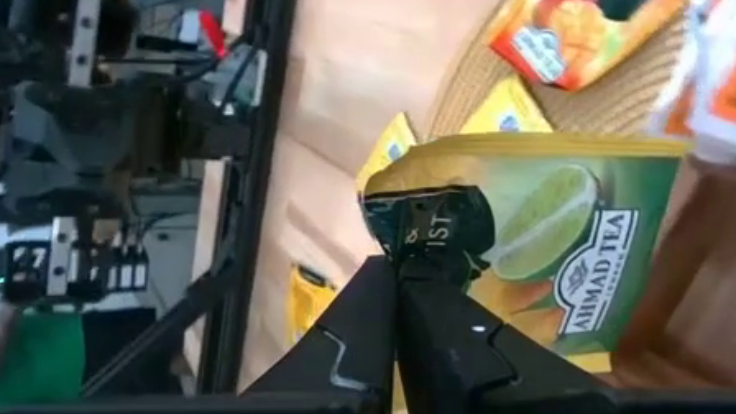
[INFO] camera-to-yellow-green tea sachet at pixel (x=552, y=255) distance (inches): 4.6
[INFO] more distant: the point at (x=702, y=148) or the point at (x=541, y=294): point at (x=702, y=148)
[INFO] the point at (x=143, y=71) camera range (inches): 17.6
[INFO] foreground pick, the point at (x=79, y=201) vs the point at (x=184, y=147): point at (x=79, y=201)
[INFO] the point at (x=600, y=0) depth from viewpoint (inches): 8.9
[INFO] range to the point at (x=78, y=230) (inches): 11.8
